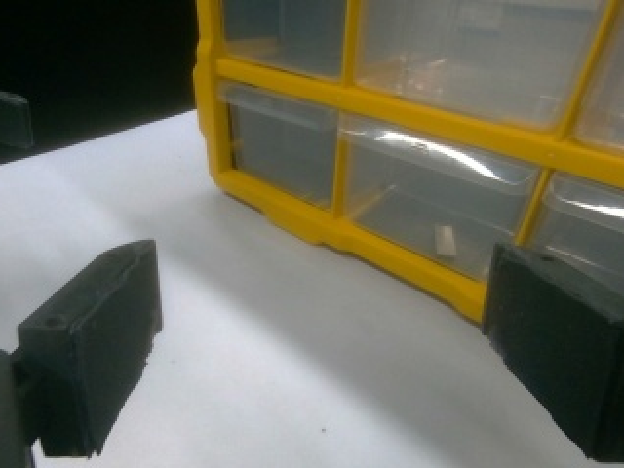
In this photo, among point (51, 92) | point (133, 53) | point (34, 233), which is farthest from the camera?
point (133, 53)

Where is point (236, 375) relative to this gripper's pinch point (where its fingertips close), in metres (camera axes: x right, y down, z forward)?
(-0.042, 0.071, 0.116)

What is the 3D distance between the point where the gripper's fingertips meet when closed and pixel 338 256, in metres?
0.21

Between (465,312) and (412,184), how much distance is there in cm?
8.5

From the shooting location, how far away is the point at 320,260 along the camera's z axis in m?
0.31

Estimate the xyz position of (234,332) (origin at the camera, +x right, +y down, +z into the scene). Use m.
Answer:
(-0.047, 0.059, 0.254)

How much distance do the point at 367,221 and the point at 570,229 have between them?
0.402ft

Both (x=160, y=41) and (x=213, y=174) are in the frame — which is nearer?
(x=213, y=174)

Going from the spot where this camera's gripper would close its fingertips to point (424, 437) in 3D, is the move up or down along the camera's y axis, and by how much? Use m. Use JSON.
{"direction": "down", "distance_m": 0.091}

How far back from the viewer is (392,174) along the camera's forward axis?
27.3 centimetres

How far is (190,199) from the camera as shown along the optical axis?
0.38 metres

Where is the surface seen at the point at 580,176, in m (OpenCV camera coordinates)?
(0.119, -0.026, 0.197)

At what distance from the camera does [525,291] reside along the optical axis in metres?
0.09

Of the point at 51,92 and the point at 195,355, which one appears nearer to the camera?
the point at 195,355

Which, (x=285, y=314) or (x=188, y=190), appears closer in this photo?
(x=285, y=314)

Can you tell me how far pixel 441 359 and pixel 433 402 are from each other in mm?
29

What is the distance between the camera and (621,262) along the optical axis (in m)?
0.21

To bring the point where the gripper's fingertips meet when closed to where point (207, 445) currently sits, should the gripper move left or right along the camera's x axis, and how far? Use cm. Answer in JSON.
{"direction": "left", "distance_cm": 5.0}

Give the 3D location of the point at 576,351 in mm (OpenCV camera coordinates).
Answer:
(45, 20, 75)

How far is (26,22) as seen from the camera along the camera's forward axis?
0.40m

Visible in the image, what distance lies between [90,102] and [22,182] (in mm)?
132

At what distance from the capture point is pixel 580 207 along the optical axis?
198mm

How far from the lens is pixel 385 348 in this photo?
25.1 centimetres

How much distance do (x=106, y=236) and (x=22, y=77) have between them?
0.755 ft

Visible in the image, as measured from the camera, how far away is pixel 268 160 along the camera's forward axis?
34.4 cm

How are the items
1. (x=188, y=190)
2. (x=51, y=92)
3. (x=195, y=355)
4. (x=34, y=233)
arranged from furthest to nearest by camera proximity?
(x=51, y=92), (x=188, y=190), (x=34, y=233), (x=195, y=355)

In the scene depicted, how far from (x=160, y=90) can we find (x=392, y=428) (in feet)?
1.57
